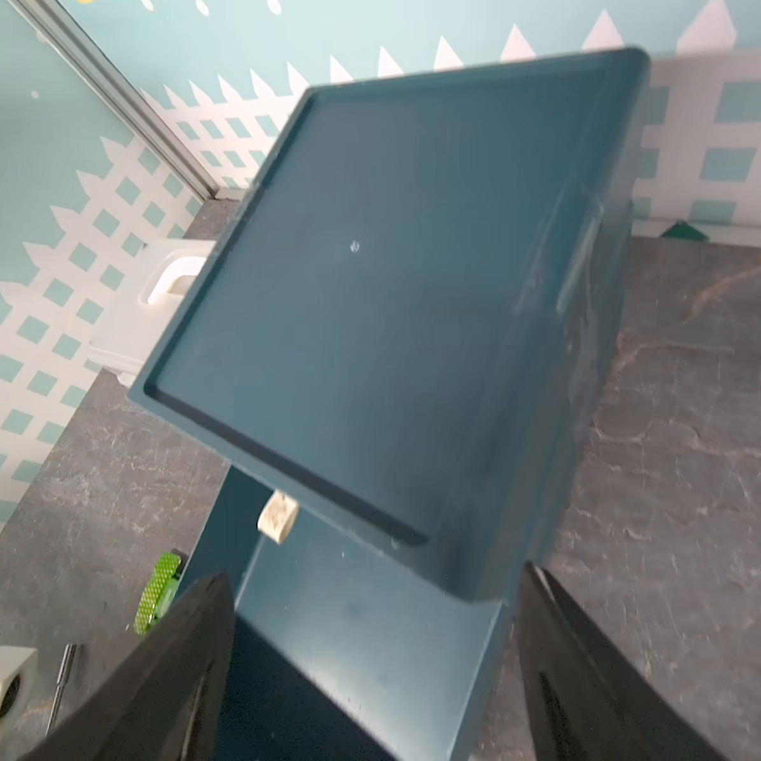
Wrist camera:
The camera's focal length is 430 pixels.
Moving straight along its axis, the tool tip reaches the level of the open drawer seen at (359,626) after 11 centimeters.
